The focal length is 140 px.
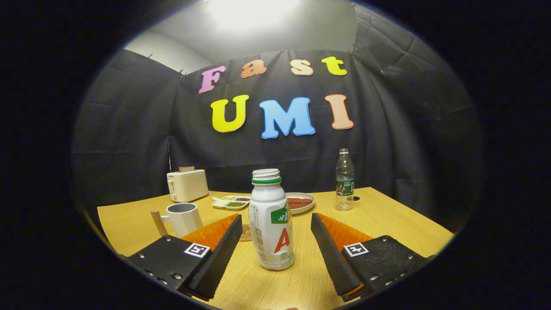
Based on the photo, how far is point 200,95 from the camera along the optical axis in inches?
37.29

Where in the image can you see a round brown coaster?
(246,233)

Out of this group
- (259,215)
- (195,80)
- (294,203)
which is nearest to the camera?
(259,215)

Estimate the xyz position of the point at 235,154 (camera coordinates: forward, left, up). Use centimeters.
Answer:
(88.9, 28.1, 4.6)

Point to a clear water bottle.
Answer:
(344,181)

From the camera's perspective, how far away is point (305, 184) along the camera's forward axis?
81.9 cm

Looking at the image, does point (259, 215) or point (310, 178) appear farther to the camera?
point (310, 178)

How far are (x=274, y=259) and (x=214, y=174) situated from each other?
871 millimetres

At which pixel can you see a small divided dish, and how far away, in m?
(232, 202), 0.560 m

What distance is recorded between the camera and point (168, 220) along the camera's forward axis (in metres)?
0.23

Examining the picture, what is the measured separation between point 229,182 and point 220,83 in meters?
0.91

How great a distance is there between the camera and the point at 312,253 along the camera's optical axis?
0.686ft

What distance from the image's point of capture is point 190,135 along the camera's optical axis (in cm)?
93.9

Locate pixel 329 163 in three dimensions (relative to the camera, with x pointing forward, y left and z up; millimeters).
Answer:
(797, -302, -22)

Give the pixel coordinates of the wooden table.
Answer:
(400, 224)

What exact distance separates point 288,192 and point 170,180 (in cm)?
66.2

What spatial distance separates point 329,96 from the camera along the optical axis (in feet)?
2.63

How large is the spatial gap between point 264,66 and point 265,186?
1137 mm

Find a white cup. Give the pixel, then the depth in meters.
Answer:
(183, 218), 0.223 meters

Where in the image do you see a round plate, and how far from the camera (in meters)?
(300, 202), 0.487 meters

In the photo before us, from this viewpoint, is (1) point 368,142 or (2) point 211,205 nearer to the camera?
(2) point 211,205

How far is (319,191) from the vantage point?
0.81 meters

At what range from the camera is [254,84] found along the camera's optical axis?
0.88 meters
